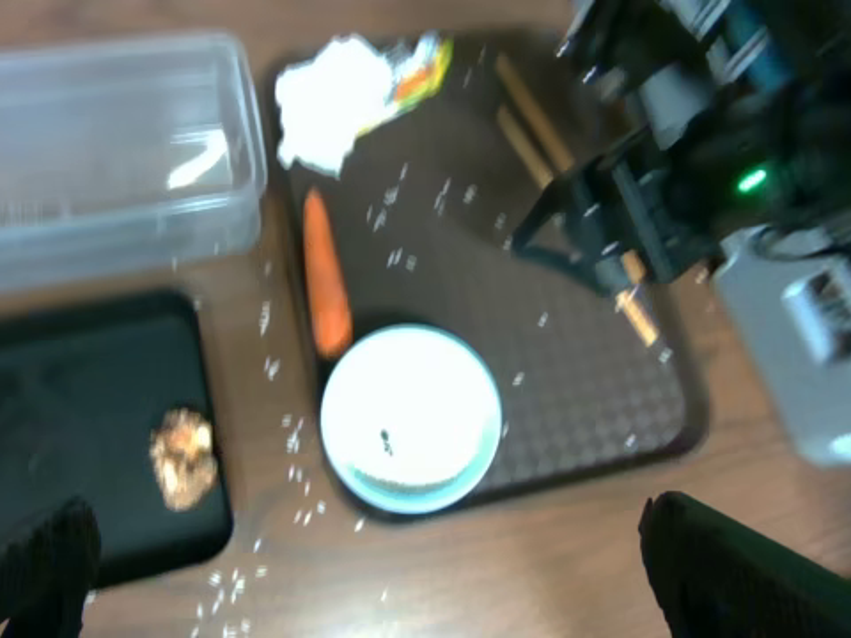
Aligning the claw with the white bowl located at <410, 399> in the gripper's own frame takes 27 millimeters to the right and 164 millimeters down.
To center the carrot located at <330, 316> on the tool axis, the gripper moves 31 millimeters to the left and 109 millimeters down.
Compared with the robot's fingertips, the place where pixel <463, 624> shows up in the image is lower.
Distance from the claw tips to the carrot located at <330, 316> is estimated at 326 millimeters.
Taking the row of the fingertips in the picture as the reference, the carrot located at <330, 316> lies above it.
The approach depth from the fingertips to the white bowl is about 279 millimeters.
